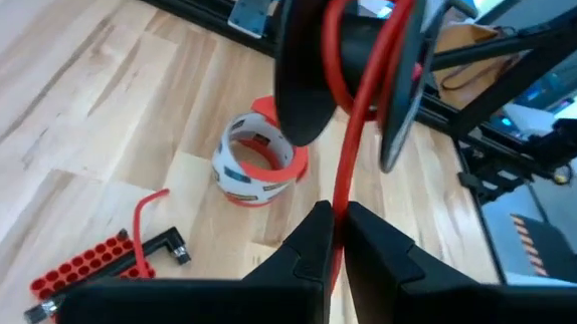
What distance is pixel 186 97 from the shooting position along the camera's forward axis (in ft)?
1.254

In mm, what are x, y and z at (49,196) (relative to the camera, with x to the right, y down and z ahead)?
(-190, 27, 264)

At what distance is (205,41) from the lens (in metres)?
0.454

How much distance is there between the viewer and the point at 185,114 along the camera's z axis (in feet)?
1.207

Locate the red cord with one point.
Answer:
(350, 147)

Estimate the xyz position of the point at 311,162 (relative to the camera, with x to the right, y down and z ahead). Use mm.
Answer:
(29, 0, 409)

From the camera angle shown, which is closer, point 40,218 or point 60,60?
point 40,218

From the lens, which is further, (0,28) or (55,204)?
(0,28)

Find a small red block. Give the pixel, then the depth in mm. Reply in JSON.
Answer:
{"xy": [80, 267], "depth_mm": 232}

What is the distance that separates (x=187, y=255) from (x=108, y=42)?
0.887 ft

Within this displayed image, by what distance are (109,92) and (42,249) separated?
168 mm

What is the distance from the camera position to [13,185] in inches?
10.16

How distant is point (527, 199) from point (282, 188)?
2470 mm

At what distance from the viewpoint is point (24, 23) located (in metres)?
0.346

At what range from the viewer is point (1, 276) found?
22.5 centimetres

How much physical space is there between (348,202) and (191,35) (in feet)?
1.386

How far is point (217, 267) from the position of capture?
0.945 feet

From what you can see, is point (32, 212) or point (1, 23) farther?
point (1, 23)

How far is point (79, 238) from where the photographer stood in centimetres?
25.6
